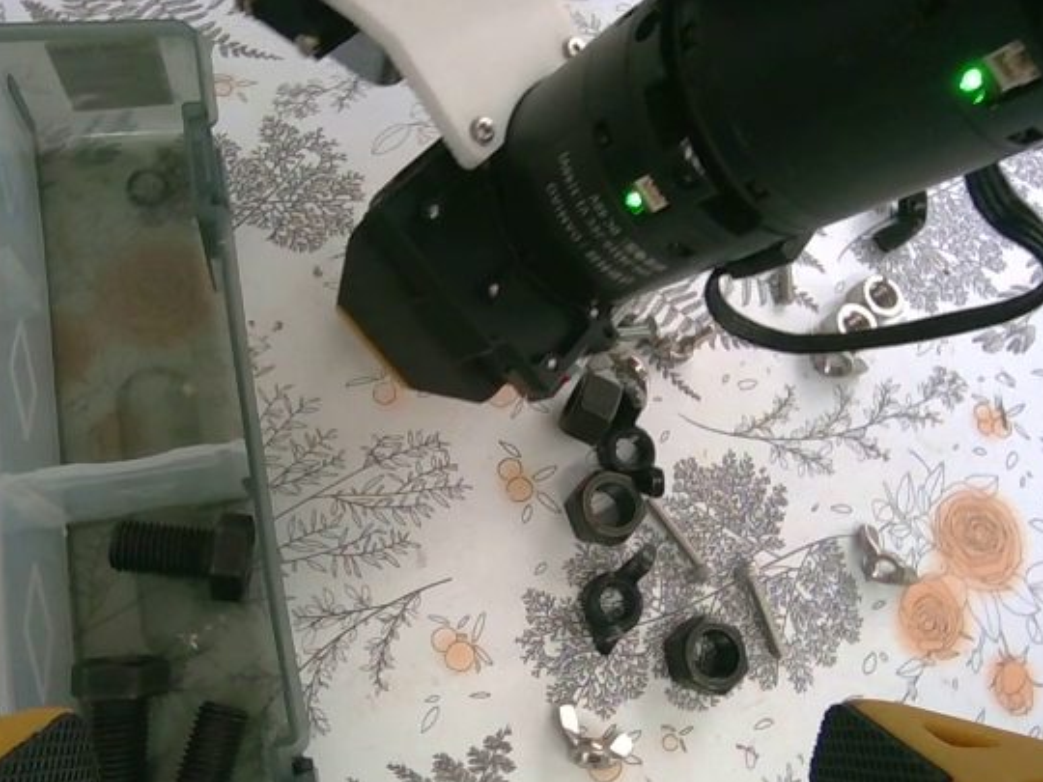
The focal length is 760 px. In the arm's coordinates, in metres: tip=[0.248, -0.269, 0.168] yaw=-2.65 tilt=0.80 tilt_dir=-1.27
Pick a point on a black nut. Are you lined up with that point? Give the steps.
Black nut: at (705, 651)
Spot straight below the gripper: (364, 733)
Offset right in the picture ≈ 0.117 m
Offset up in the picture ≈ 0.025 m
Picture right, in the arm's axes = (cos(yaw), sin(yaw)) = (cos(-2.65), sin(-2.65)) = (-0.882, -0.472)
Picture up, in the arm's axes = (-sin(yaw), cos(yaw)) = (0.472, -0.882)
Move = offset right × picture right + offset up × picture up = 0.117 × (-0.882, -0.472) + 0.025 × (0.472, -0.882) = (-0.091, -0.077) m
New position = tip + move = (0.248, -0.269) + (-0.091, -0.077) = (0.157, -0.346) m
Distance to move = √((-0.091)² + (-0.077)²) = 0.119 m
Lined up (within 0.02 m)? 0.119 ≥ 0.02, so no
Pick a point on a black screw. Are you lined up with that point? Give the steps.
Black screw: at (217, 555)
Spot straight below the gripper: (364, 733)
Offset right in the picture ≈ -0.046 m
Offset up in the picture ≈ 0.050 m
Picture right, in the arm's axes = (cos(yaw), sin(yaw)) = (cos(-2.65), sin(-2.65)) = (-0.882, -0.472)
Picture up, in the arm's axes = (-sin(yaw), cos(yaw)) = (0.472, -0.882)
Move = offset right × picture right + offset up × picture up = -0.046 × (-0.882, -0.472) + 0.050 × (0.472, -0.882) = (0.064, -0.022) m
New position = tip + move = (0.248, -0.269) + (0.064, -0.022) = (0.312, -0.291) m
Distance to move = √(0.064² + (-0.022)²) = 0.068 m
Lined up (within 0.02 m)? 0.068 ≥ 0.02, so no
